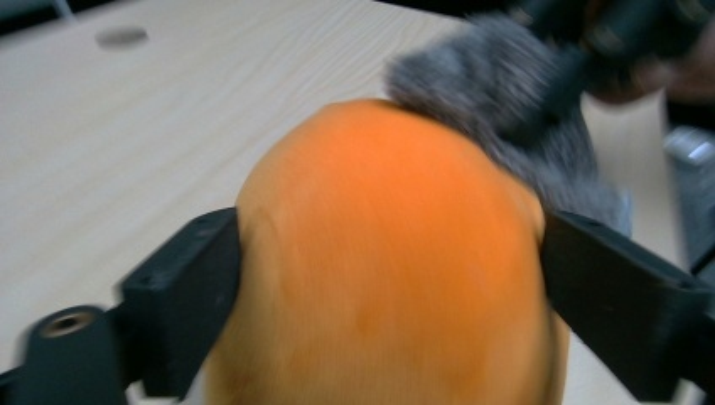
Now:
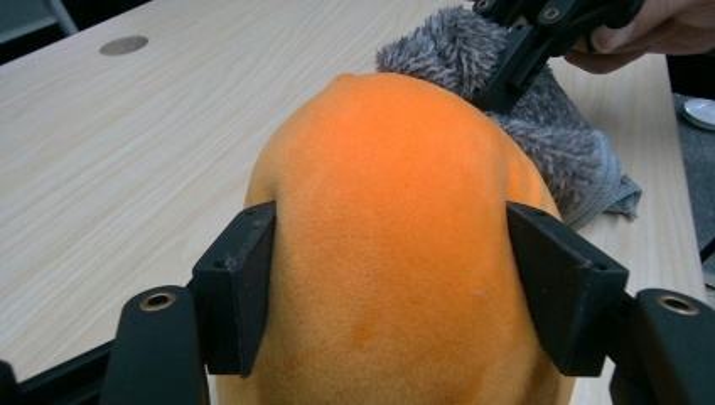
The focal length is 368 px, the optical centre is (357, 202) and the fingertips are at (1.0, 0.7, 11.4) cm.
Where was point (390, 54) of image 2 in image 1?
[399, 74]
